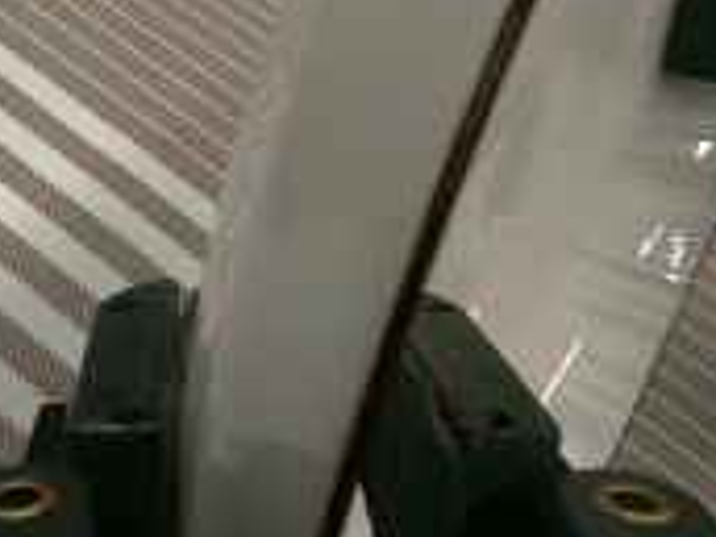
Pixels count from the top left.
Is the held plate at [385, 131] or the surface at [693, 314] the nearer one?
The held plate at [385, 131]

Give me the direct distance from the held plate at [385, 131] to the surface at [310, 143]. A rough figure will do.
6 millimetres

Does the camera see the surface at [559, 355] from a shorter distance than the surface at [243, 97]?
Yes

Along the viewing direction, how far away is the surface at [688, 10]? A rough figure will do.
187 millimetres

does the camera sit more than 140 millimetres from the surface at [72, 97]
Yes

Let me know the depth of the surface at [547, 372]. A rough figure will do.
202 millimetres

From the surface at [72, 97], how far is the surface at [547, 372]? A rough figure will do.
176 millimetres

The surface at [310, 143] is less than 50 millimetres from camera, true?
No

